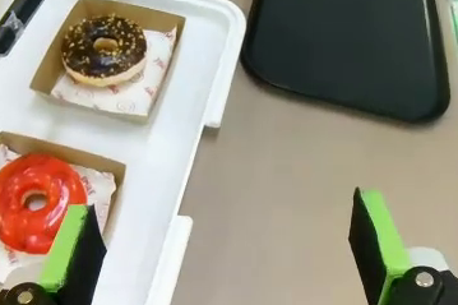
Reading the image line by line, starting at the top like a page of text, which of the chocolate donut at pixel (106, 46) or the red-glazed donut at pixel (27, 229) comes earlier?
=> The chocolate donut
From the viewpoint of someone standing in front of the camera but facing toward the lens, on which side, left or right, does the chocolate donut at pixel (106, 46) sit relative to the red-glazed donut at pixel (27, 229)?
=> Left
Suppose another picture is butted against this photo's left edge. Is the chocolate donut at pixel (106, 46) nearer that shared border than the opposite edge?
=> Yes
